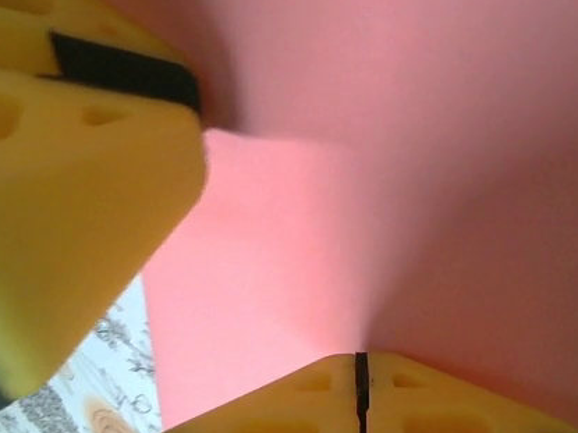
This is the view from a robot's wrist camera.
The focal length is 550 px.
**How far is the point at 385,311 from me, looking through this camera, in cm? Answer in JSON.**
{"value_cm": 8.8}

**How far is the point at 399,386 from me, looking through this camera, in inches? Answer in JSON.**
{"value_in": 3.1}

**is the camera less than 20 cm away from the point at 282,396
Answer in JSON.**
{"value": true}

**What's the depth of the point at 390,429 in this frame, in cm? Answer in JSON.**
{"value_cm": 6.7}

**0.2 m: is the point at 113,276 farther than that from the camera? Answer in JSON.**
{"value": false}

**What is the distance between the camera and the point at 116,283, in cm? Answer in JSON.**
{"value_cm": 7.9}

